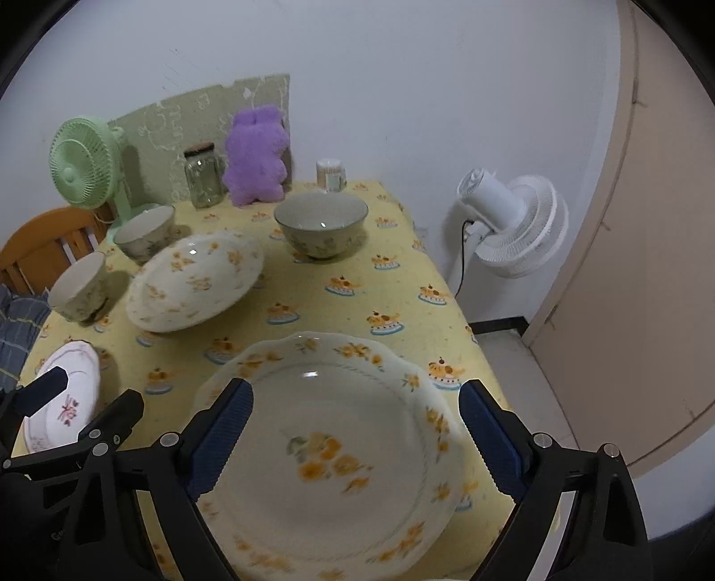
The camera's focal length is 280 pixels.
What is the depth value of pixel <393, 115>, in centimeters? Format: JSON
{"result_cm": 53.1}
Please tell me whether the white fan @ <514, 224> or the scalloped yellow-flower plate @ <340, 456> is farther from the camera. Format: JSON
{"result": "white fan"}
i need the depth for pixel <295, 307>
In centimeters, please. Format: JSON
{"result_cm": 31.9}
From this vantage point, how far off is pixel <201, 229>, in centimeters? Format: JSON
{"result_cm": 45.2}
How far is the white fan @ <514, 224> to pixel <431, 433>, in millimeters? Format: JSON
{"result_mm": 552}
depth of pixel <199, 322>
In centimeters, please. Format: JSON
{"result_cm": 25.4}
